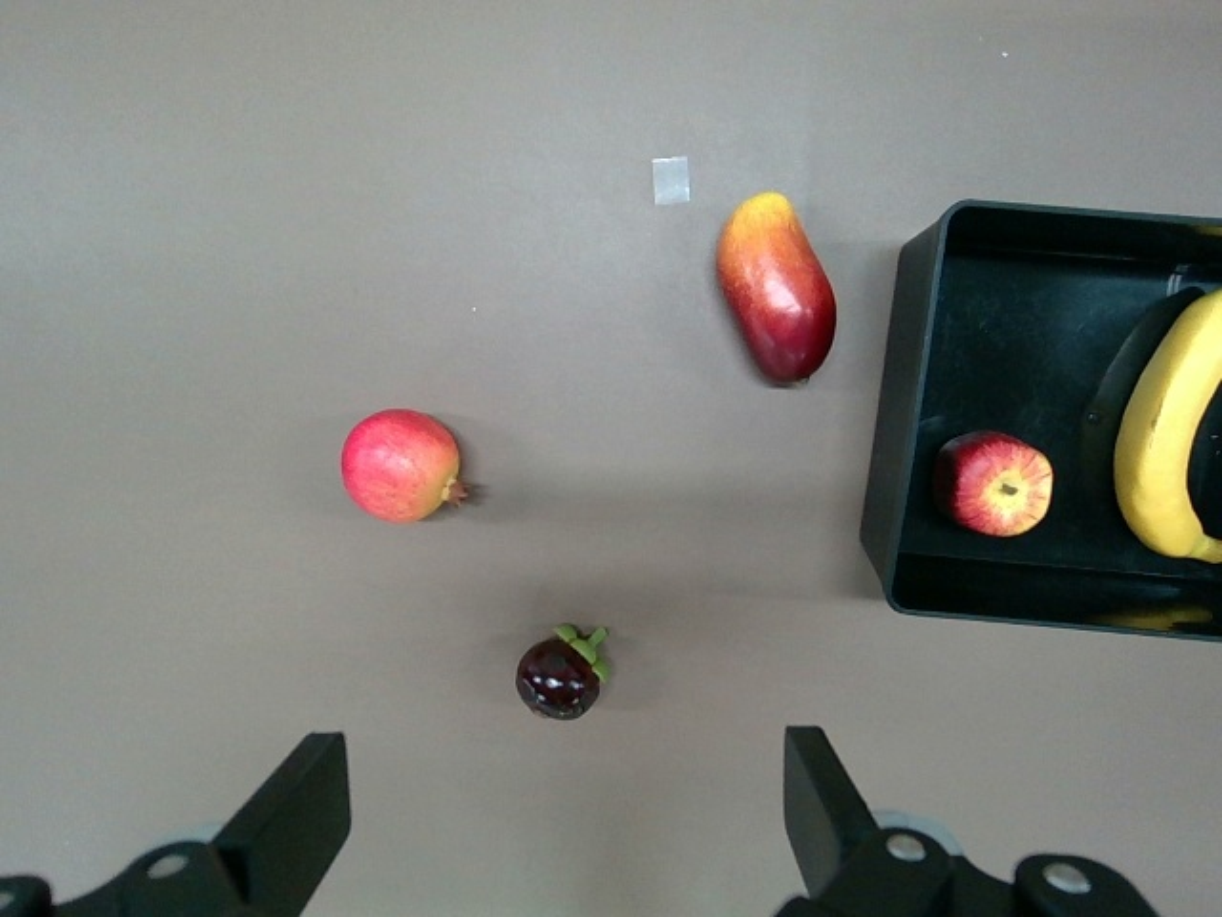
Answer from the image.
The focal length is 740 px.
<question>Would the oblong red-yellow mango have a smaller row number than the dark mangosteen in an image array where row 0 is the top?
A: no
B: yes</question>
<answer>B: yes</answer>
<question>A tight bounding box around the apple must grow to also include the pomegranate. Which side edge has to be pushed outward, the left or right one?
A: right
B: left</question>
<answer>B: left</answer>
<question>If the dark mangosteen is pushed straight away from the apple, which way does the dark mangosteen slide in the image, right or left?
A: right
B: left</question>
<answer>B: left</answer>
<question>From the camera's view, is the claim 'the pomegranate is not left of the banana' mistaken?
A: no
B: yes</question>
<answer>B: yes</answer>
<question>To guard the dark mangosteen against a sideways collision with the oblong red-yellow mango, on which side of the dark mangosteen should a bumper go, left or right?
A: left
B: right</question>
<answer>B: right</answer>
